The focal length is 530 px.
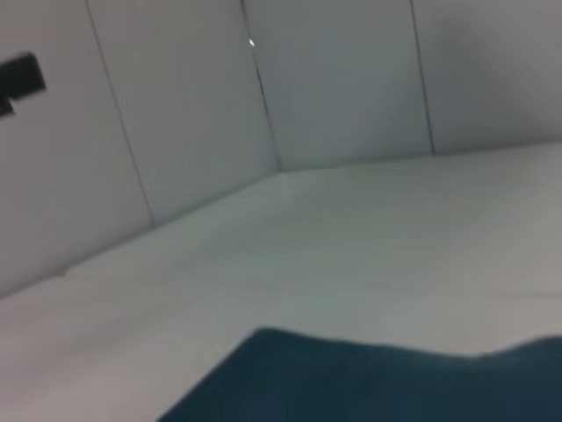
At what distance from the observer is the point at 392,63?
1.034 m

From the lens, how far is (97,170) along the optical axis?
95.1 cm

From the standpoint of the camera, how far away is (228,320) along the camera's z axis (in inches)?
19.06

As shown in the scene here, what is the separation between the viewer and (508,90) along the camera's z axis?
920 millimetres

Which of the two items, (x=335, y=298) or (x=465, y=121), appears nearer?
(x=335, y=298)

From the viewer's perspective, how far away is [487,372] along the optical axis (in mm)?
313

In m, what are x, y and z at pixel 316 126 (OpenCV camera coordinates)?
(0.068, -0.194, 1.195)

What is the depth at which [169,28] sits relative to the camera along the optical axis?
3.497 feet

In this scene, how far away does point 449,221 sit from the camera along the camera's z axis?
0.614 metres

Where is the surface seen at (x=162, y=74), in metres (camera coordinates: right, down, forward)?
(-0.243, -0.272, 1.053)

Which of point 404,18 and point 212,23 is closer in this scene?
point 404,18

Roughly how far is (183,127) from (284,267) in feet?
1.936

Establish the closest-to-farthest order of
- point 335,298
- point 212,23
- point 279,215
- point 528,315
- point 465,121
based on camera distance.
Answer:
1. point 528,315
2. point 335,298
3. point 279,215
4. point 465,121
5. point 212,23

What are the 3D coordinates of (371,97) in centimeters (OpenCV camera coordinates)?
(17.4, -23.4, 108.5)

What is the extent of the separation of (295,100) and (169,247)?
52.8 cm

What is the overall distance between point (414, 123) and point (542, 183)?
1.328 ft

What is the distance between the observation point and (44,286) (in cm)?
78.6

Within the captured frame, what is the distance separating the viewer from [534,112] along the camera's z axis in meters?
0.906

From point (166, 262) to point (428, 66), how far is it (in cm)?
60.1

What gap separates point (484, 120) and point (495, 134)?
0.032 metres

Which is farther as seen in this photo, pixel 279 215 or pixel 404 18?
pixel 404 18

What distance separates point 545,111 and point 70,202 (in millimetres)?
814

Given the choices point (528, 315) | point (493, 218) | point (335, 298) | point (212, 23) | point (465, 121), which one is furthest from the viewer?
point (212, 23)
